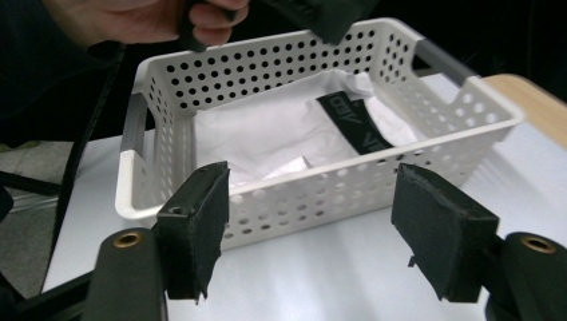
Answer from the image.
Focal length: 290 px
the spot at (210, 83) camera distance: 34 cm
distance between the spot at (130, 210) and the spot at (412, 187): 16 cm
less depth (the spot at (130, 210) vs the spot at (293, 54)): The spot at (130, 210)
estimated depth of the spot at (412, 187): 9 cm
the spot at (449, 289) vs the spot at (502, 39) farther: The spot at (502, 39)
dist the spot at (210, 83) to the spot at (293, 54): 10 cm
